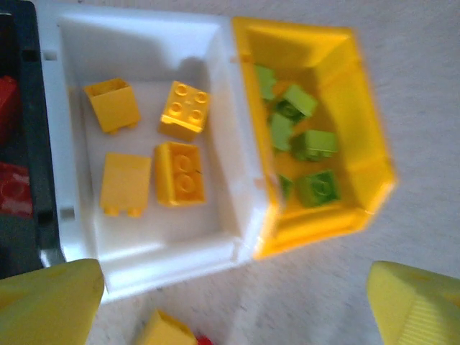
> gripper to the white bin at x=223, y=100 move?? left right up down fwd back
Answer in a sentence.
The arm brings its fingertips to the white bin at x=223, y=100 by translating the gripper 9 mm to the left, 26 mm up and 140 mm forward.
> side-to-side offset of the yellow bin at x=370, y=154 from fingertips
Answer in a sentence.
The side offset from the fingertips to the yellow bin at x=370, y=154 works out to 116 mm to the right.
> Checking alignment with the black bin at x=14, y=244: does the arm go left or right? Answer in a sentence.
In the photo, the black bin at x=14, y=244 is found to the left of the gripper.
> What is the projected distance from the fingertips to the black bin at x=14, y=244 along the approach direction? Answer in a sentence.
Ignoring sideways offset, the black bin at x=14, y=244 is ahead of the fingertips along the tool axis by 80 mm.
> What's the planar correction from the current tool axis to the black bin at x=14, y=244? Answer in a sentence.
The gripper should go 154 mm to the left and 61 mm down.
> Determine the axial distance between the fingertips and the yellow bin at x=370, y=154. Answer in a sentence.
Ignoring sideways offset, the yellow bin at x=370, y=154 is ahead of the fingertips along the tool axis by 153 mm.
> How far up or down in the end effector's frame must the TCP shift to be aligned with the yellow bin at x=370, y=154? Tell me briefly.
The gripper should go 22 mm down.
